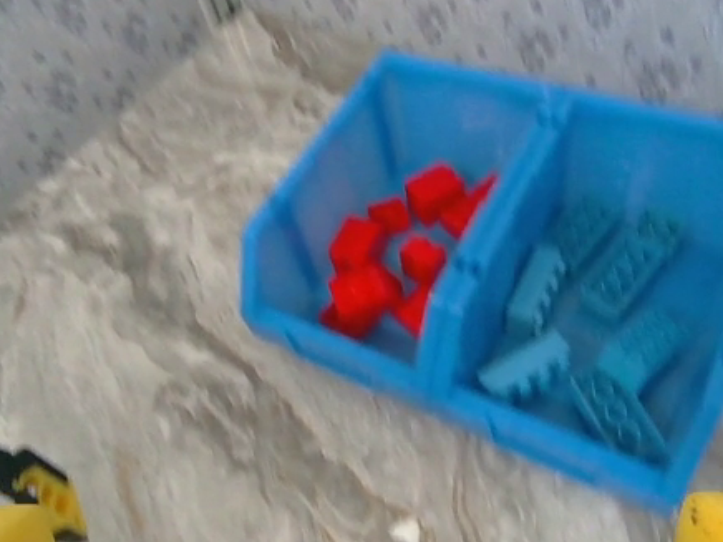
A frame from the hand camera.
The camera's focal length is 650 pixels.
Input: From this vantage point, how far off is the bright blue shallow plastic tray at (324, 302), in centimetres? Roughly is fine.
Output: 53
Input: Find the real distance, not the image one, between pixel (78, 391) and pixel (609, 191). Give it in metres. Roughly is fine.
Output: 0.45
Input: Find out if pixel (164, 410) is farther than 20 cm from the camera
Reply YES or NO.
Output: YES
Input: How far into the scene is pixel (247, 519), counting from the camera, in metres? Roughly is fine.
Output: 0.44
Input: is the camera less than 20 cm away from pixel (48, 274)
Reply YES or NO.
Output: NO
